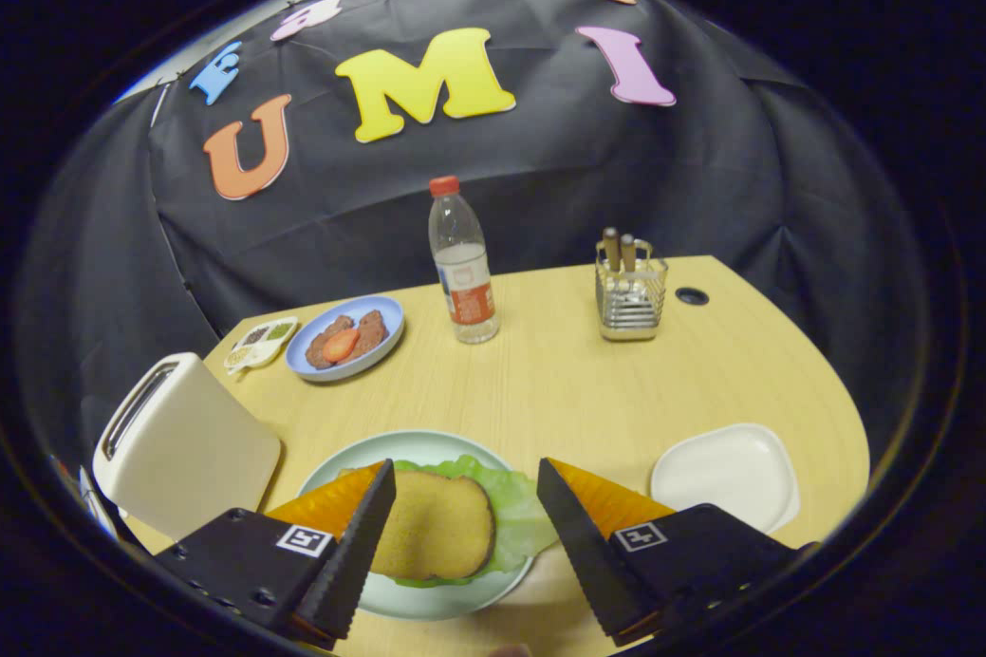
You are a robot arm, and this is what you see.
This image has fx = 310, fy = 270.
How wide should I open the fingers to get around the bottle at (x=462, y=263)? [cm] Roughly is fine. Roughly 6 centimetres.
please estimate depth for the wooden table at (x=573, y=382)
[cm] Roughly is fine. About 31 centimetres from the camera.
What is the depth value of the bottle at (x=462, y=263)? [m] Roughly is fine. That's 0.34 metres.
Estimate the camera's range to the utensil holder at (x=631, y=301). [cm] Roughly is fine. It's roughly 33 centimetres from the lens.
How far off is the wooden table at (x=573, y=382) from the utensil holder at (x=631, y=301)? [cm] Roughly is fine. Best guess: 13 centimetres.
